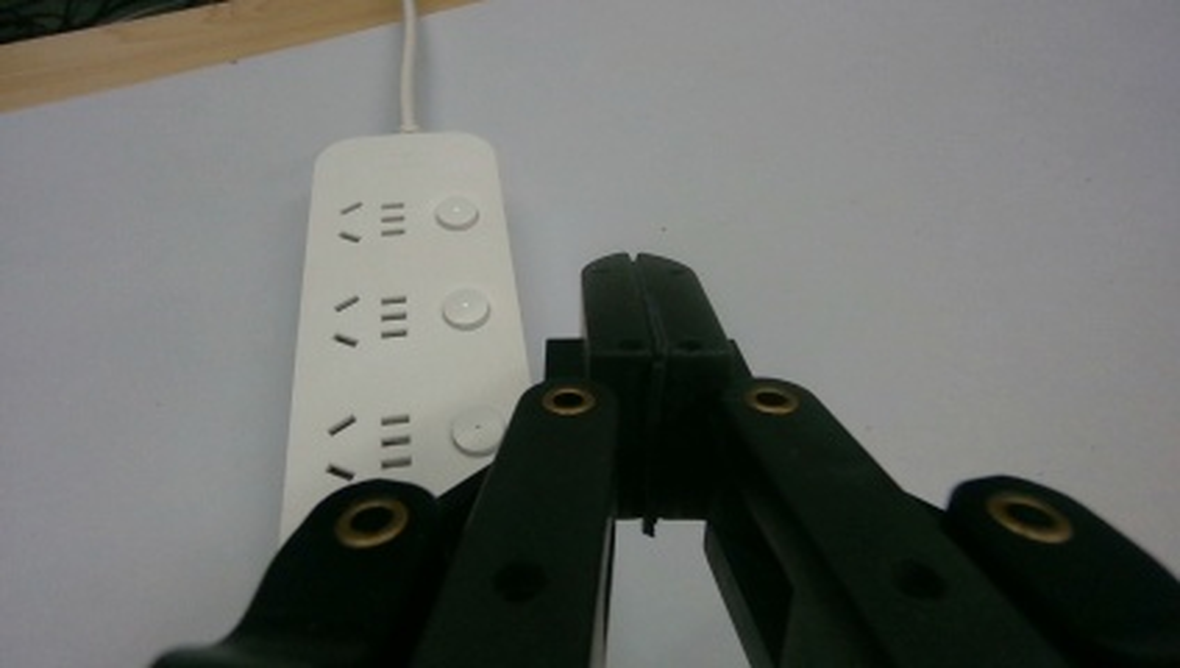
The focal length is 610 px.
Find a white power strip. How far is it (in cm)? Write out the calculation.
Pixel: (410, 363)
Opposite edges: (297, 329), (525, 347)
Size in pixels = √((525 − 297)² + (347 − 329)²) = 229 px
Real size ≈ 7.1 cm
Depth = focal length × real size / size in pixels = 610 × 7.1 / 229 = 18.9 cm
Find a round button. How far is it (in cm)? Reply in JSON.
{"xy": [457, 212], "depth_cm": 21.7}
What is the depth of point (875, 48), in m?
0.375
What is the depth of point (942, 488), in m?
0.205
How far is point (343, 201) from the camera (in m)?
0.218
